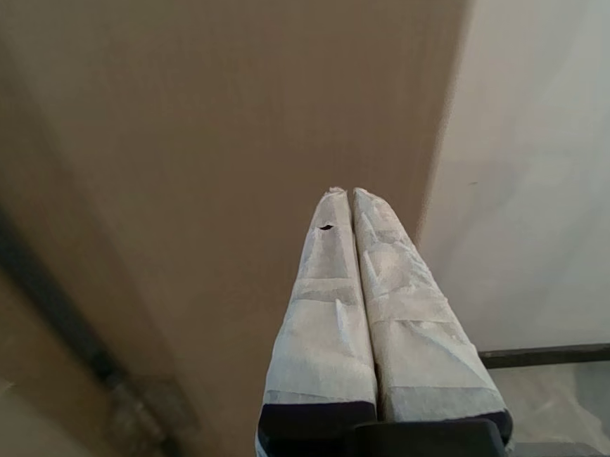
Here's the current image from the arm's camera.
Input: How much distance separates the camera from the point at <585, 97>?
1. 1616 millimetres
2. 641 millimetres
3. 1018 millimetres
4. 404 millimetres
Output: 4
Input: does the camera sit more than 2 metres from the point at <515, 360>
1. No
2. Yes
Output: 1
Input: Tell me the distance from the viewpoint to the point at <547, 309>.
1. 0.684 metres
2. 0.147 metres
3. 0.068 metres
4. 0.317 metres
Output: 1
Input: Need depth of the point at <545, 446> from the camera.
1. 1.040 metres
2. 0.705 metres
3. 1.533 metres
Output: 2
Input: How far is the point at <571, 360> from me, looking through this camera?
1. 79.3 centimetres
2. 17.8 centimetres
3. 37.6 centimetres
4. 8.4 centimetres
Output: 1
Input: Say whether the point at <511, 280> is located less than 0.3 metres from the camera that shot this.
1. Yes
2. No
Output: 2
